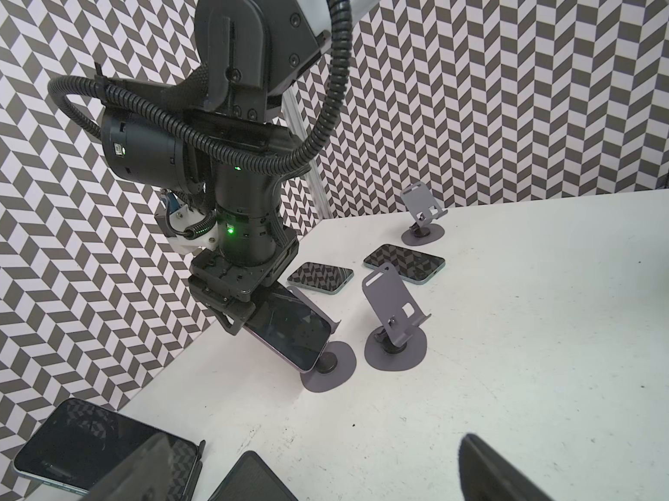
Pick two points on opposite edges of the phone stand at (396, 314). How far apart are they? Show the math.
True size ≈ 12.4 cm
Endpoints: (395, 268), (398, 371)
Size in pixels = √((398 - 395)² + (371 - 268)²) = 103 px
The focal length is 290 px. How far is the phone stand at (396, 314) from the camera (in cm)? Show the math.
Depth = focal length · true size / size in pixels = 290 · 12.4 / 103 = 34.9 cm
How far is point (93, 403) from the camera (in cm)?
31.0
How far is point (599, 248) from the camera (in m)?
0.407
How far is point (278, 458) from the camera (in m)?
0.333
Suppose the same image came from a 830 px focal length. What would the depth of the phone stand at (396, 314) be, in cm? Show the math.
Depth = focal length · true size / size in pixels = 830 · 12.4 / 103 = 99.9 cm
